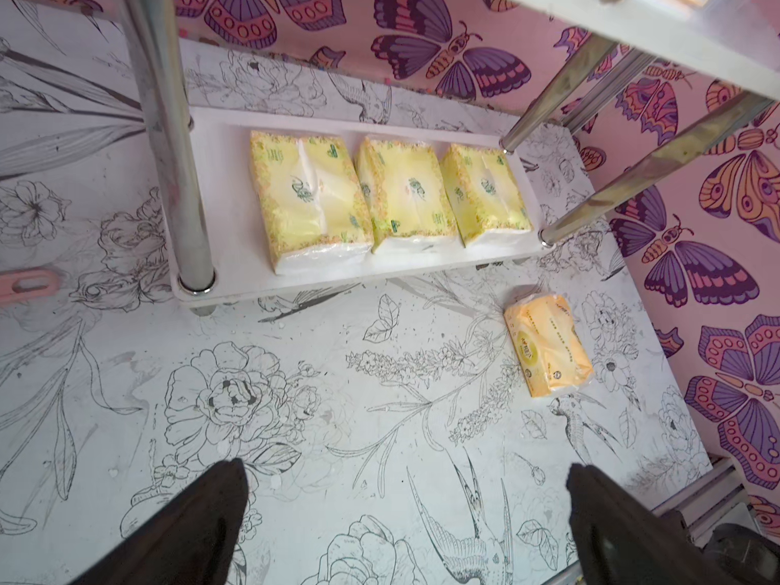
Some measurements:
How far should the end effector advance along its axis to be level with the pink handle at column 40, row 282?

0.208 m

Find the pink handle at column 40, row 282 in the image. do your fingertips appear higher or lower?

Lower

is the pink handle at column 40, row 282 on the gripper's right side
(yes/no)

No

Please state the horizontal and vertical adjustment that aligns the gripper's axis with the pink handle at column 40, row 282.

0.322 m left, 0.044 m down

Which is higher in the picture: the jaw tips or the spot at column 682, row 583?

The jaw tips

